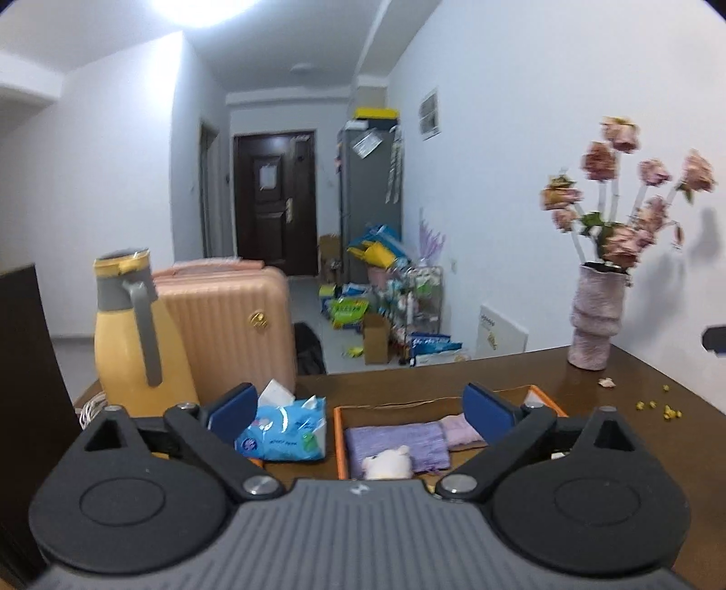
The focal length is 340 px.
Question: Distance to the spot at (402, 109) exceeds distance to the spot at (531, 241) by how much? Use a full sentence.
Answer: From the camera, the spot at (402, 109) is more distant than the spot at (531, 241) by 4.9ft.

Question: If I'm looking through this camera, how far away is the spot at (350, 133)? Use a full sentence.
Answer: The distance from the camera to the spot at (350, 133) is 9.3ft.

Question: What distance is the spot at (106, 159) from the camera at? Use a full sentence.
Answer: From the look of it, the spot at (106, 159) is 6.7ft from the camera.

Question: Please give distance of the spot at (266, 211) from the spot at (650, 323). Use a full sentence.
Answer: The distance from the spot at (266, 211) to the spot at (650, 323) is 15.1ft.

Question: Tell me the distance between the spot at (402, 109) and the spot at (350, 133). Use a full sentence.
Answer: The distance from the spot at (402, 109) to the spot at (350, 133) is 1.8ft.

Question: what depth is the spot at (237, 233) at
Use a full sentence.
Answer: The spot at (237, 233) has a depth from the camera of 14.9ft.

